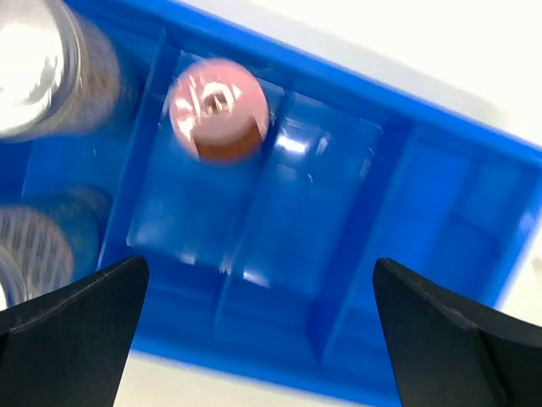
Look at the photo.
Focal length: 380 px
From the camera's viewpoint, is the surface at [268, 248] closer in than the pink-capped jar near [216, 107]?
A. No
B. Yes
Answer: A
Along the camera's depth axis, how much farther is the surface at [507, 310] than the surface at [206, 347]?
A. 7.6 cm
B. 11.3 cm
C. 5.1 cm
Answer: B
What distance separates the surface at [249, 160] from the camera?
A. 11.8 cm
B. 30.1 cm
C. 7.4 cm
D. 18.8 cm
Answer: B
